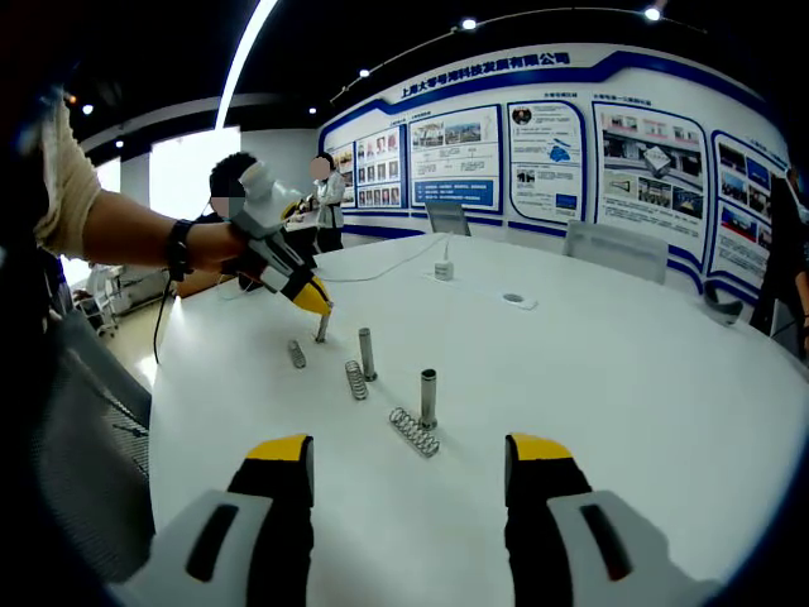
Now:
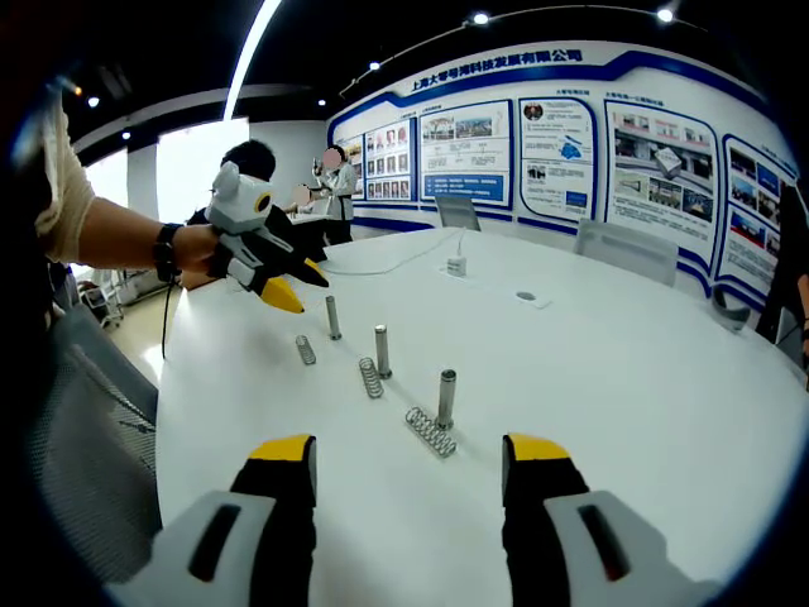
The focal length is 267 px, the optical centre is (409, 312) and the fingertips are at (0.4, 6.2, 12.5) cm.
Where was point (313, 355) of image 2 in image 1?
[303, 359]
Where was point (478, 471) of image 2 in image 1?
[462, 469]
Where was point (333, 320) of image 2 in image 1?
[323, 325]
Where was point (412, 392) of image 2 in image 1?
[396, 393]
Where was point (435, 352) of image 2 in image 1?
[420, 352]
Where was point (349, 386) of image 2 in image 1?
[337, 388]
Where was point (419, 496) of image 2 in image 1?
[403, 495]
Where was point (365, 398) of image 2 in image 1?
[351, 400]
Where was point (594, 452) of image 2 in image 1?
[591, 449]
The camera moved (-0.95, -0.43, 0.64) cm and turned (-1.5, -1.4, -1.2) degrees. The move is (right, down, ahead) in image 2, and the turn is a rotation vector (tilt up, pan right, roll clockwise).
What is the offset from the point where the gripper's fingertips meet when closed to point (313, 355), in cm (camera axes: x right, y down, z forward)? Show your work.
Match in image 1: (303, 359)
Lens distortion: small
Without the rotation = (303, 359) rotated by (1.5, 1.4, 1.2) degrees = (310, 349)
Disparity in y = 349 - 355 = -6 px, too small to triangulate
Estimated depth ≈ 29.9 cm
Right of the camera ≈ -11.4 cm
Down from the camera ≈ 5.1 cm
Offset = (right, down, depth) - fingertips = (-11.4, 5.1, 29.9) - (0.4, 6.2, 12.5) = (-11.8, -1.1, 17.4) cm
Would closing now pinch that exact spot? no
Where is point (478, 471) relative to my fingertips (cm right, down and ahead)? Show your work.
Match in image 1: (462, 469)
Lens distortion: too large to triangulate
Estimated depth ≈ 16.8 cm
Right of the camera ≈ 5.1 cm
Down from the camera ≈ 11.7 cm
Offset = (right, down, depth) - fingertips = (5.1, 11.7, 16.8) - (0.4, 6.2, 12.5) = (4.7, 5.5, 4.3) cm
Would closing now pinch that exact spot? no
